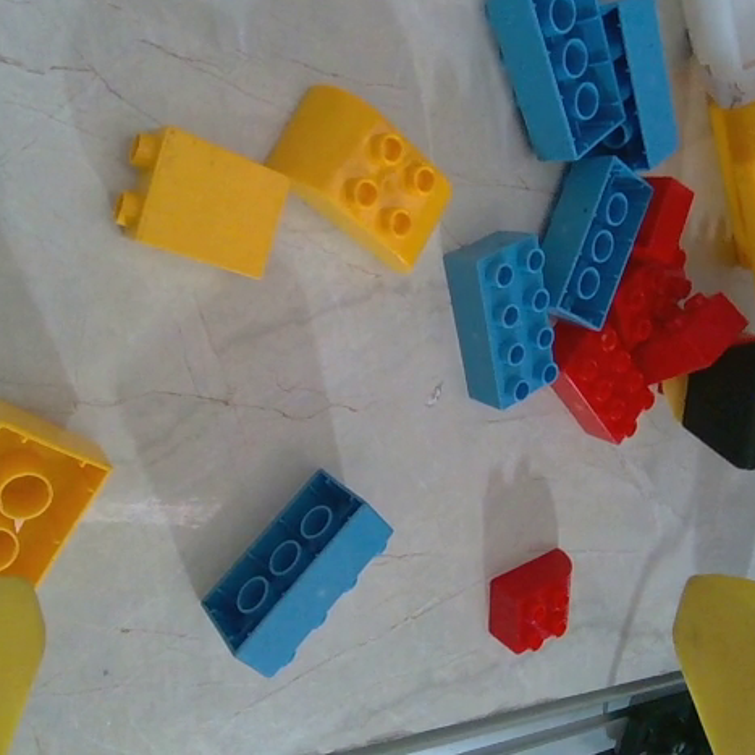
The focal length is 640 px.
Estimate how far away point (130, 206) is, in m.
0.168
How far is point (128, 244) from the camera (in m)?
0.181
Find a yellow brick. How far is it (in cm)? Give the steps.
Pixel: (206, 204)
Endpoints: (140, 178), (276, 224)
Size in the image = √((276 - 140)² + (224 - 178)²) = 144 px
Physical size ≈ 3.9 cm
Depth = focal length · physical size / size in the image = 640 · 3.9 / 144 = 17.3 cm
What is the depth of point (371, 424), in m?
0.243
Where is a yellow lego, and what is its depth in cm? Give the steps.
Pixel: (341, 156)
Endpoints: (292, 117), (432, 227)
Size in the image = √((432 - 292)² + (227 - 117)²) = 178 px
Physical size ≈ 5.8 cm
Depth = focal length · physical size / size in the image = 640 · 5.8 / 178 = 20.9 cm
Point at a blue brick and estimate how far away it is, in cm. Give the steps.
Pixel: (277, 594)
Endpoints: (230, 649), (360, 498)
Size in the image = √((360 - 230)² + (649 - 498)²) = 199 px
Physical size ≈ 6.4 cm
Depth = focal length · physical size / size in the image = 640 · 6.4 / 199 = 20.6 cm
